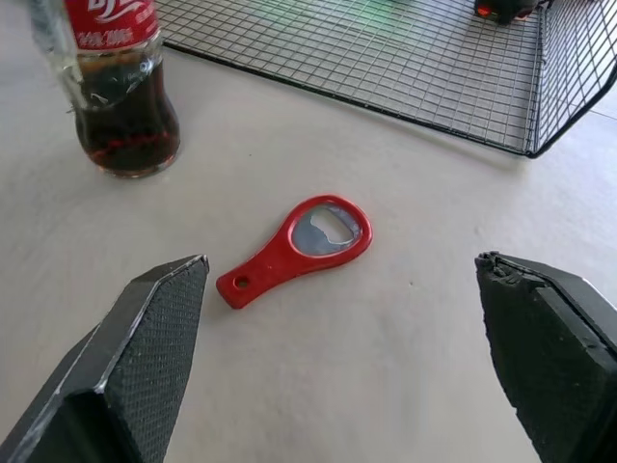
* **farther from camera (the spot at pixel [568, 288] vs the spot at pixel [267, 311]):** spot at pixel [267, 311]
* **farther of the spot at pixel [417, 26] and the spot at pixel [266, 122]:** spot at pixel [417, 26]
* **nearer the camera, the spot at pixel [360, 41] or the spot at pixel [250, 166]:** spot at pixel [250, 166]
* **the spot at pixel [265, 312] camera range (m):** 0.175
